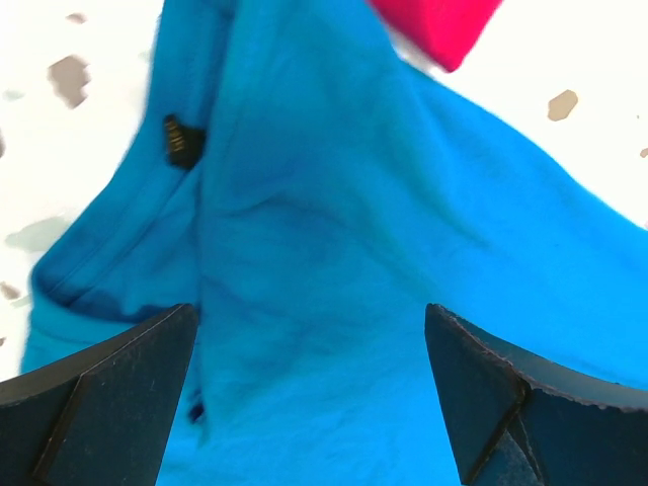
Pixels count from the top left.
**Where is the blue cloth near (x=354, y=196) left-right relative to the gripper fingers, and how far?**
Right 1.9 centimetres

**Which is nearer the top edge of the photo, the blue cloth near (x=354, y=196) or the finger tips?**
The blue cloth near (x=354, y=196)

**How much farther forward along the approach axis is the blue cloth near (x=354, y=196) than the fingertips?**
5.5 centimetres

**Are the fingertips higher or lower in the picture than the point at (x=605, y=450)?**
Higher

